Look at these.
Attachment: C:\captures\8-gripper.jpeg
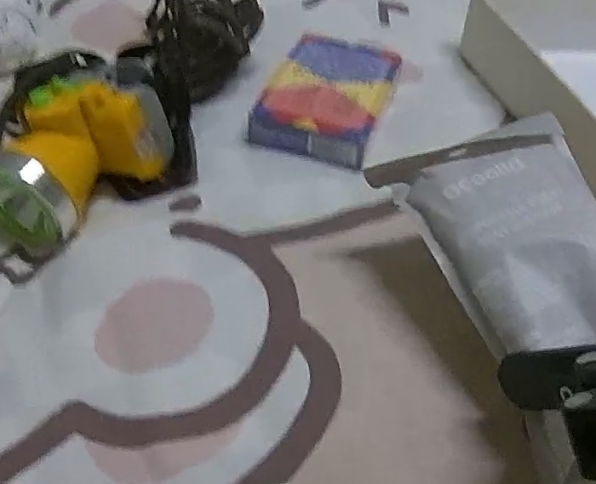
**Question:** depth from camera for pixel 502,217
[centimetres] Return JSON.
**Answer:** {"value_cm": 21.1}

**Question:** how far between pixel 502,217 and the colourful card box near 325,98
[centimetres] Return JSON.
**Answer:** {"value_cm": 13.9}

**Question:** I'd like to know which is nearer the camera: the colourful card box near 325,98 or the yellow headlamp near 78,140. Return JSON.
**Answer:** {"value": "yellow headlamp"}

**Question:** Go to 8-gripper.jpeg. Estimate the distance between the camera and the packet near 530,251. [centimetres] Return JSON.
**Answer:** {"value_cm": 20.3}

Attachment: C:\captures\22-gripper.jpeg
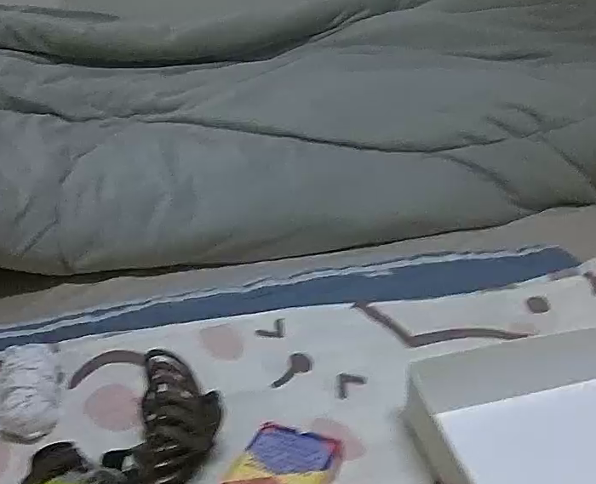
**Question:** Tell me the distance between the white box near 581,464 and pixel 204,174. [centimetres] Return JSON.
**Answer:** {"value_cm": 48.8}

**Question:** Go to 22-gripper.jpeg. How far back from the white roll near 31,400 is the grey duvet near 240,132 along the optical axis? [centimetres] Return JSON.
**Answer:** {"value_cm": 31.7}

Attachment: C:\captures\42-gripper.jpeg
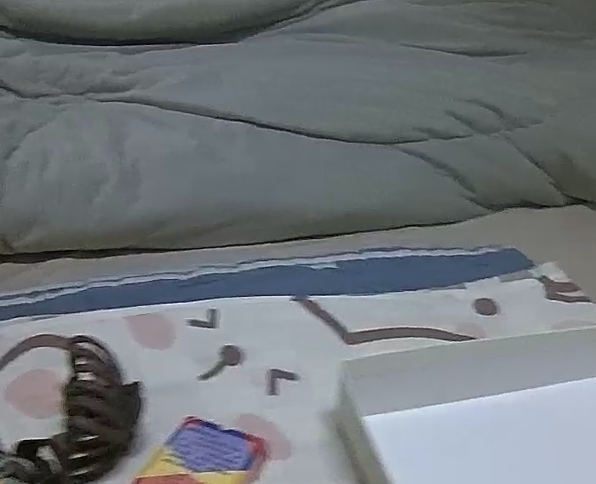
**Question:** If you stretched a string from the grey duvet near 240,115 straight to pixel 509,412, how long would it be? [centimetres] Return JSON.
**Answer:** {"value_cm": 45.0}

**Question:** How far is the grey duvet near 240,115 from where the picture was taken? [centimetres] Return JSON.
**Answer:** {"value_cm": 72.7}

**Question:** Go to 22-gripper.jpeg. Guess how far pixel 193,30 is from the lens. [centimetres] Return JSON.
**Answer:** {"value_cm": 93.9}

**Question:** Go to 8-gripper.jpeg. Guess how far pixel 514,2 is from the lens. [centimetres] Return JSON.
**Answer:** {"value_cm": 37.9}

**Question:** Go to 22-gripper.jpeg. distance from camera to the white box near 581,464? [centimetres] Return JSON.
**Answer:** {"value_cm": 39.5}

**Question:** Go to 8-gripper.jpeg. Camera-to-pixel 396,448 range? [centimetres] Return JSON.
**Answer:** {"value_cm": 20.9}

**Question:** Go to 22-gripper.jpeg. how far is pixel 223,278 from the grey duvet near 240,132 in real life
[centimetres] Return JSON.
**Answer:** {"value_cm": 18.8}

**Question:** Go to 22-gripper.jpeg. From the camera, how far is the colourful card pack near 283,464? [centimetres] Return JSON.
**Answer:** {"value_cm": 39.1}

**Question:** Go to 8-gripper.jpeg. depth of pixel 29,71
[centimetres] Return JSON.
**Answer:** {"value_cm": 29.3}

